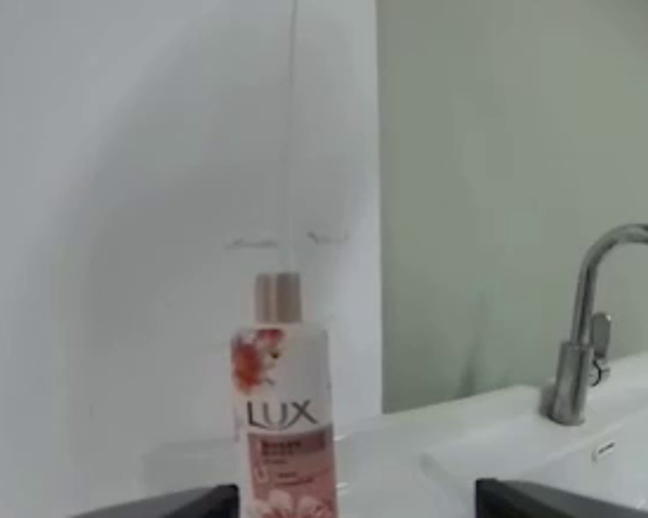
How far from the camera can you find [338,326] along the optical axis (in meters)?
0.35

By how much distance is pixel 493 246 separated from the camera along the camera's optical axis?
1.950 feet

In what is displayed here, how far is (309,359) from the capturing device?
0.722 ft

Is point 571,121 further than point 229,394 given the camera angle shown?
Yes

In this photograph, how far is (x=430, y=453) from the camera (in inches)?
13.35

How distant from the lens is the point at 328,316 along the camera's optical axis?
35.3cm

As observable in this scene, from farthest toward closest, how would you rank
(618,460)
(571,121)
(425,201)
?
(571,121) → (425,201) → (618,460)

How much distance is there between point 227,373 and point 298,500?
0.15 meters

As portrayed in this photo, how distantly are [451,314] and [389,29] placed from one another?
1.641ft

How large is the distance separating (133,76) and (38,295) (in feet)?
0.73

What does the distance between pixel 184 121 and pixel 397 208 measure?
1.093 ft

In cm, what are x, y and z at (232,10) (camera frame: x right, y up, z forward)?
(-9.9, 26.3, 34.4)

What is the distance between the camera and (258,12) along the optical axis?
35.1 cm

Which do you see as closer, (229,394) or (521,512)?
(521,512)

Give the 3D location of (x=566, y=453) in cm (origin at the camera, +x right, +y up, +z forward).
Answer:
(27.9, -21.7, 31.4)

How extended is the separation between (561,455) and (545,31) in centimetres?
87.1

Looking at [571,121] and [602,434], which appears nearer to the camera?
[602,434]

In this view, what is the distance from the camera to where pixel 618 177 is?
2.357 feet

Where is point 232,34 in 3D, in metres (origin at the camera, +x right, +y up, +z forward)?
(-0.096, 0.233, 0.343)

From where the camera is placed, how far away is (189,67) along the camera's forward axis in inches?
13.06

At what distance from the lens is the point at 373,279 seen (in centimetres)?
36.7

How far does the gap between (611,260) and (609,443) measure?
1.763 feet

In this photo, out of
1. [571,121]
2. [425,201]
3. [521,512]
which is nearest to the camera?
[521,512]
